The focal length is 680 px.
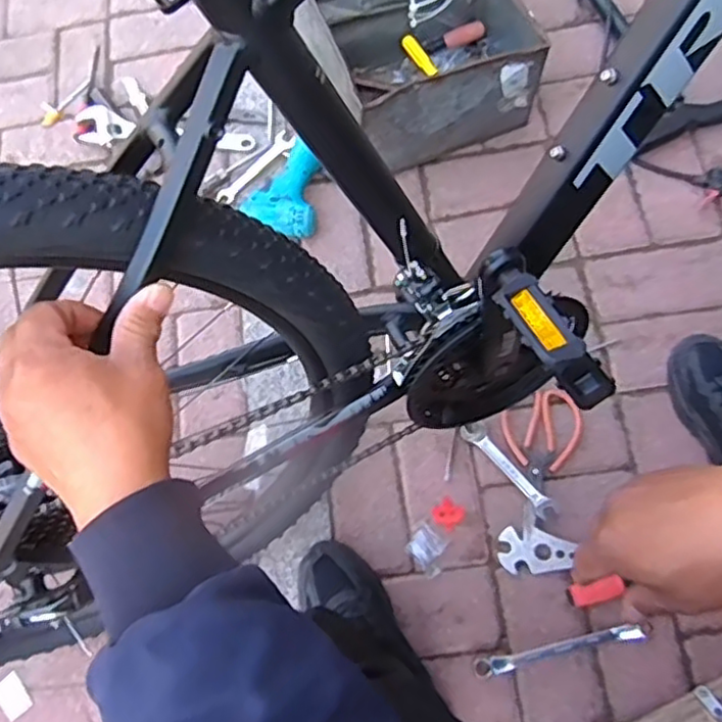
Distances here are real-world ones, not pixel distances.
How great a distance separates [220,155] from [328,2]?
10.83 inches

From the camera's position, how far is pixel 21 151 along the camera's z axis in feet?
3.679

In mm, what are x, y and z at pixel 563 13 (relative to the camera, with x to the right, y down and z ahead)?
(326, -563, 1125)

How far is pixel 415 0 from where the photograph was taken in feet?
3.254

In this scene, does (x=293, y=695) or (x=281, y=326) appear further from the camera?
(x=281, y=326)

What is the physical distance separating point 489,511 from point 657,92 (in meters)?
0.551

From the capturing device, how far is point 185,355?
0.991 metres

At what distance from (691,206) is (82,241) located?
892 millimetres

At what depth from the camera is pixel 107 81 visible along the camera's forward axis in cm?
112.6

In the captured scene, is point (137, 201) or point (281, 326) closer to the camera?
point (137, 201)

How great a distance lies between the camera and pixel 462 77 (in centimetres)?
91.9

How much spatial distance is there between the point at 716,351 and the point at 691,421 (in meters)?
0.092

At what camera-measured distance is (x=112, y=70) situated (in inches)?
44.41

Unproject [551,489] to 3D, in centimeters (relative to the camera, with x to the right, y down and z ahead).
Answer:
(24.2, 16.4, 88.8)

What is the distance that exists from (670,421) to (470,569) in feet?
1.058

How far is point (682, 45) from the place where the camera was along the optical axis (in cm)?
47.9

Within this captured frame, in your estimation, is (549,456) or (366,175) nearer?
(366,175)

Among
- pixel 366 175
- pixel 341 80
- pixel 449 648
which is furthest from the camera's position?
pixel 341 80

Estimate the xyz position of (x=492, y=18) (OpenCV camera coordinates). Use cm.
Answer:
(20.1, -52.7, 106.3)

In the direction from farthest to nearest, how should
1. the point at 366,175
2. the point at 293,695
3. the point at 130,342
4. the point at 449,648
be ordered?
the point at 449,648, the point at 366,175, the point at 130,342, the point at 293,695

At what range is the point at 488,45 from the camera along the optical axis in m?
1.093

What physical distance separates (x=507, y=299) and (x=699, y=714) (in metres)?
0.624

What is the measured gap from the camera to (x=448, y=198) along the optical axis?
3.467 ft
